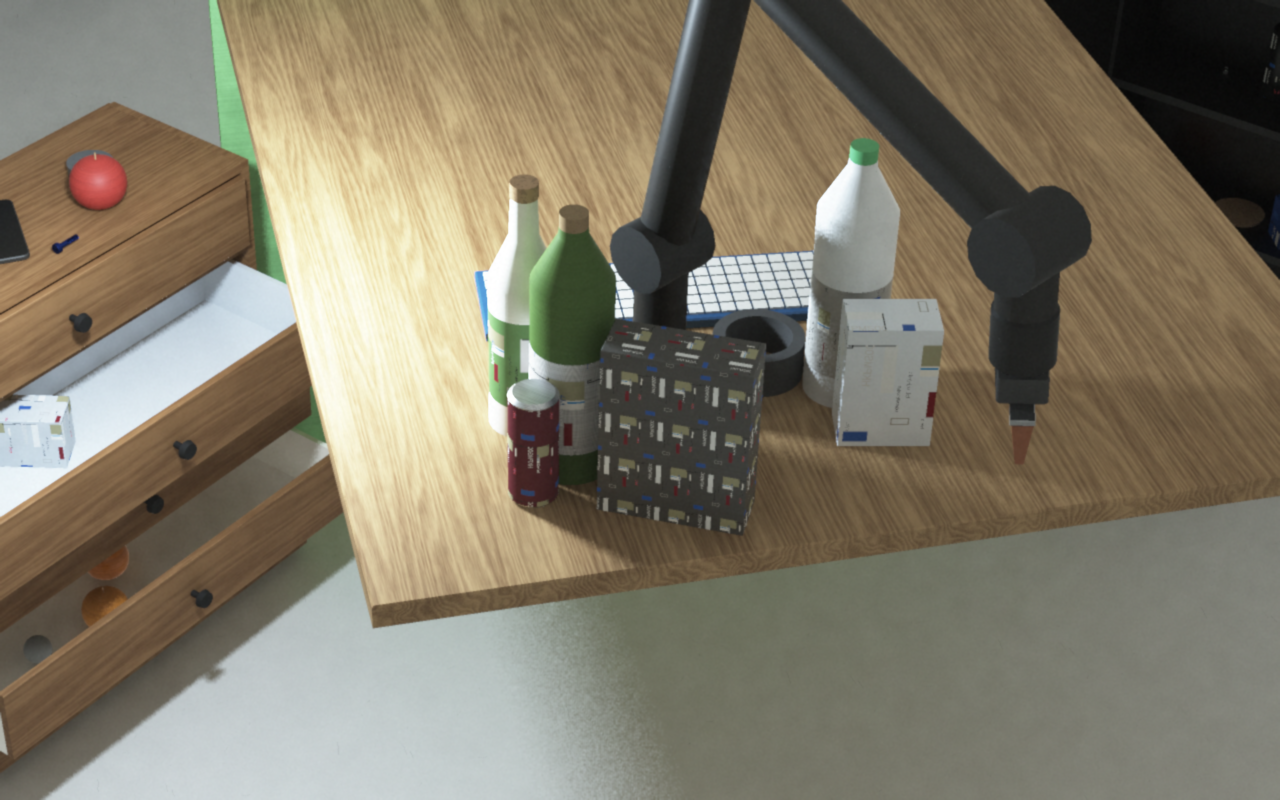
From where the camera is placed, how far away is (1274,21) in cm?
414.3

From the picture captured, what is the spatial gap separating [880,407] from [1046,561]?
1.37 metres

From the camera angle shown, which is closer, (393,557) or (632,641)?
(393,557)

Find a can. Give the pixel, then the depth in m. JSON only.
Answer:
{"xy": [533, 443], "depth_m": 2.452}

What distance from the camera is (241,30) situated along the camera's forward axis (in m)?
3.34

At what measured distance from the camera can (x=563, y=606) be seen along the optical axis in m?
3.75

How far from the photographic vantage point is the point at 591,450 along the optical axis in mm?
2520

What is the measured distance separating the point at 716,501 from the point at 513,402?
0.23m

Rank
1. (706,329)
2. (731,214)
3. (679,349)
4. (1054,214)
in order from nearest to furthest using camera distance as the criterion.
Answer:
(1054,214) → (679,349) → (706,329) → (731,214)

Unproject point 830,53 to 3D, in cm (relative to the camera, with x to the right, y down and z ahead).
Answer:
(17.5, -31.8, 220.9)

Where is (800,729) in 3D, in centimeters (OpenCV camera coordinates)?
(23.6, 48.5, 354.3)

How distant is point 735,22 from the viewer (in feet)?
7.62

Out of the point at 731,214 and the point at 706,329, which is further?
the point at 731,214

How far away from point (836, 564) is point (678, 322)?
133.8 cm

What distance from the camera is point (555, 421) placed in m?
2.45

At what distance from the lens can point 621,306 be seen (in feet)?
9.15

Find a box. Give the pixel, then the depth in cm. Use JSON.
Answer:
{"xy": [887, 372], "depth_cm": 255.2}

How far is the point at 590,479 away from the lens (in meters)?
2.54

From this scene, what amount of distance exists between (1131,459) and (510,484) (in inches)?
26.59
